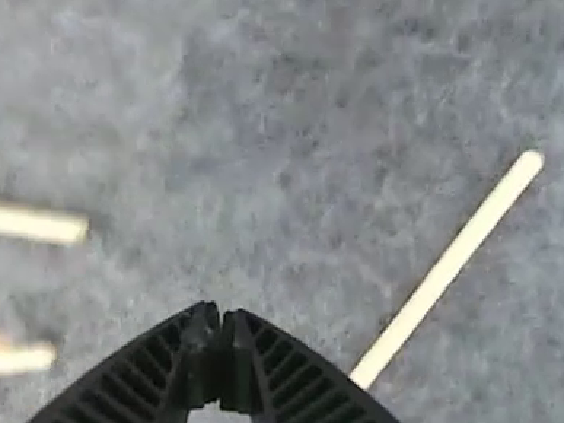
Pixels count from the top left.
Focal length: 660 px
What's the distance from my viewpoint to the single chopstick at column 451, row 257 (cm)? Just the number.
17.2
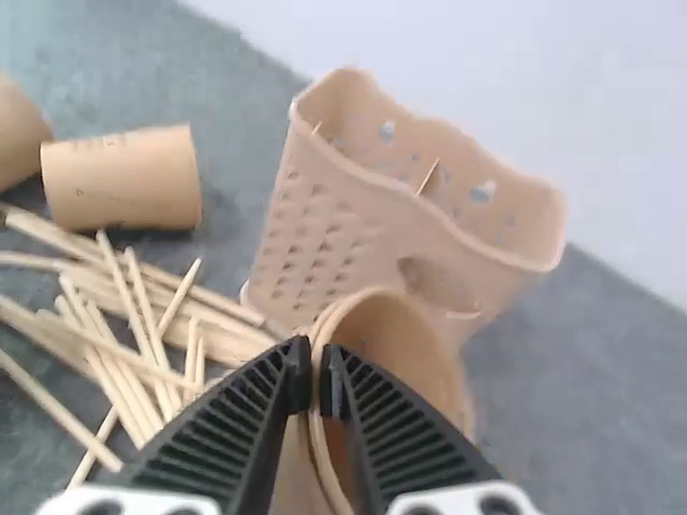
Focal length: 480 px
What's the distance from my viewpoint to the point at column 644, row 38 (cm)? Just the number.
40.7
